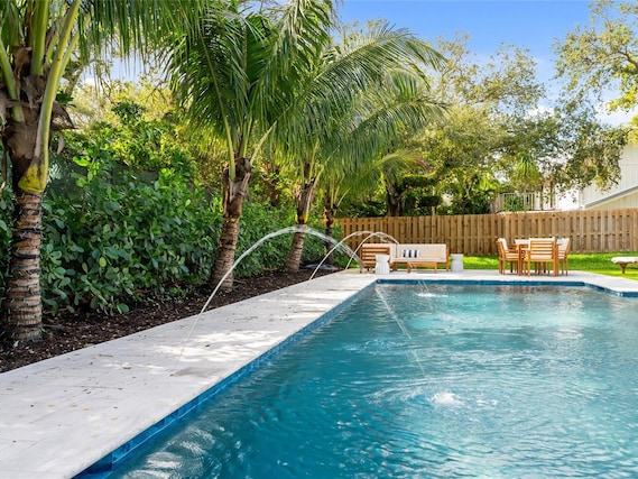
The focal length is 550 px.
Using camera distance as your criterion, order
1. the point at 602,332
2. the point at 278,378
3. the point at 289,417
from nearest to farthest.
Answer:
the point at 289,417 → the point at 278,378 → the point at 602,332

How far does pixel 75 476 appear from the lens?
90.4 inches

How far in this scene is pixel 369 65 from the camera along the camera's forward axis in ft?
30.8

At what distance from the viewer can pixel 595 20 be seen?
18.5 meters

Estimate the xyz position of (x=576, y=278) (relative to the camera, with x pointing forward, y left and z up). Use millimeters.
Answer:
(12160, -5782, -880)

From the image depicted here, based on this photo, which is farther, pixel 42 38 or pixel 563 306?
pixel 563 306

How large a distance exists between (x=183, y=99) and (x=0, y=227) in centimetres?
400

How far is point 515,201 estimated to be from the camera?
25.9 m

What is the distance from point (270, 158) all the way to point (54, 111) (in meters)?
6.24

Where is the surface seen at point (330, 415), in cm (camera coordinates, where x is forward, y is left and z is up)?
(352, -7, -113)

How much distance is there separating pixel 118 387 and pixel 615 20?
20.2 m

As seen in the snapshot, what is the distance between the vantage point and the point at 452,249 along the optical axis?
2067cm

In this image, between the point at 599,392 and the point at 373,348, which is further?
the point at 373,348

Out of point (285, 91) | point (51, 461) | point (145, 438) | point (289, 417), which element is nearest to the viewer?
point (51, 461)

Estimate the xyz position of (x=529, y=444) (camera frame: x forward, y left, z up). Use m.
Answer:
(2.98, -1.16, -1.13)

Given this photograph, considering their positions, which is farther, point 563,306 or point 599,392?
point 563,306

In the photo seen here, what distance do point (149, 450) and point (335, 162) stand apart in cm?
1017

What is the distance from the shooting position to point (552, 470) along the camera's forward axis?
266cm

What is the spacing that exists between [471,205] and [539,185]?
3709 millimetres

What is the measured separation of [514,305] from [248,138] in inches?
197

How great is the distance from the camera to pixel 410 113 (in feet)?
42.0

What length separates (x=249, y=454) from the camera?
291 centimetres

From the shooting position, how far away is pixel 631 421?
3350 mm
